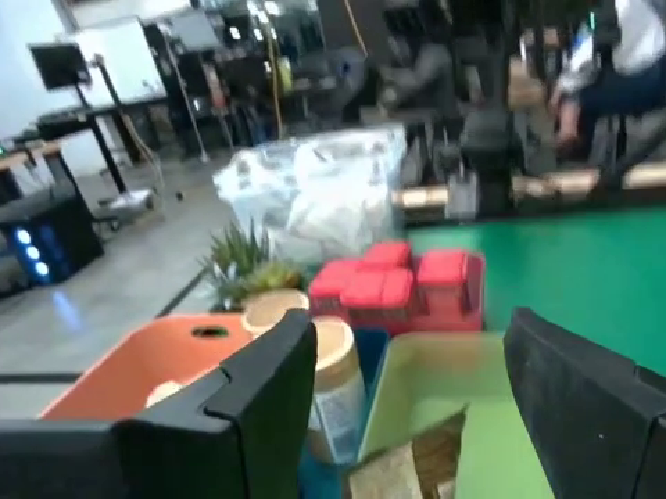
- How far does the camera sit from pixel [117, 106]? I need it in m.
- 5.06 meters
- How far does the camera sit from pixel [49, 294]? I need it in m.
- 3.66 meters
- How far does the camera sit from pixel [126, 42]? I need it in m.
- 4.85 meters
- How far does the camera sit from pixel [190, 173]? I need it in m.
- 5.55 meters
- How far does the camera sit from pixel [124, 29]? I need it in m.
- 4.81 meters
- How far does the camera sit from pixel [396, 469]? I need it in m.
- 0.26 meters
